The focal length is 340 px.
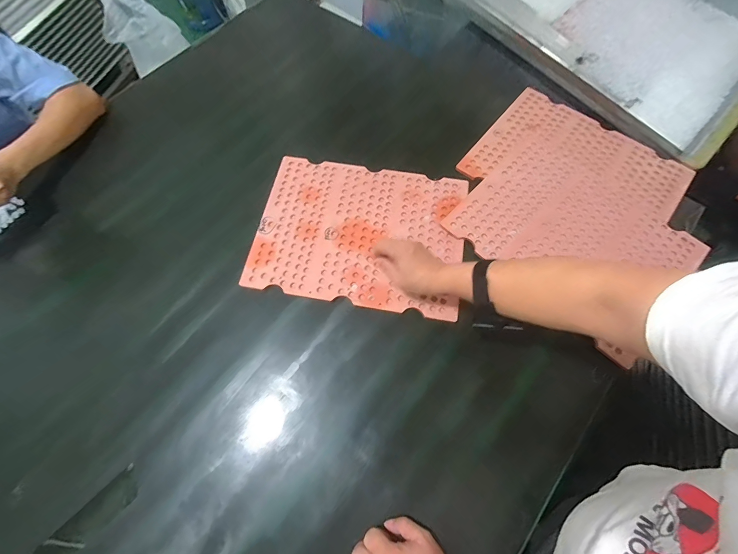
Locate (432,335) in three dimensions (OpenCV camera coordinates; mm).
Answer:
(105, 97, 568)

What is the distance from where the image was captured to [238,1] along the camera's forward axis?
174.0 centimetres

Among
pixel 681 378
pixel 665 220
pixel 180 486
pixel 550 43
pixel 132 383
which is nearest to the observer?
pixel 681 378

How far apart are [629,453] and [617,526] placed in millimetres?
258

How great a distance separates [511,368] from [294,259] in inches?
16.05

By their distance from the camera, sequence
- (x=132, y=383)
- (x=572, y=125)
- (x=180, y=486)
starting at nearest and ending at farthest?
(x=180, y=486) → (x=132, y=383) → (x=572, y=125)

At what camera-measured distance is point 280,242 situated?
0.626 metres

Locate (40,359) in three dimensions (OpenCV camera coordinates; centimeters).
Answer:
(-49.4, 12.3, 51.8)

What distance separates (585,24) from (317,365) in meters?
0.995

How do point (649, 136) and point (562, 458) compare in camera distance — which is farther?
point (649, 136)

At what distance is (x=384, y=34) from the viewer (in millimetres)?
1003

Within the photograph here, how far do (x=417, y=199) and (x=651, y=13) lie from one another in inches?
29.83

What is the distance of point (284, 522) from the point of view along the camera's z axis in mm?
458

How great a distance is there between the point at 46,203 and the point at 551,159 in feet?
3.266

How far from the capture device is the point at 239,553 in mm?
445

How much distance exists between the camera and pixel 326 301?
22.89 inches

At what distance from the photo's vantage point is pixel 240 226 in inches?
31.48

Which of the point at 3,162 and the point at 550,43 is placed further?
the point at 550,43

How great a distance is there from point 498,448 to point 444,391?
0.110 metres

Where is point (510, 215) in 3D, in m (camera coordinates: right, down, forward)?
(0.261, -0.114, 0.635)

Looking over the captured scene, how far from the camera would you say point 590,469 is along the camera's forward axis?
49.3cm

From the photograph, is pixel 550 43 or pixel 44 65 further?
pixel 550 43

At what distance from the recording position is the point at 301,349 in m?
0.562
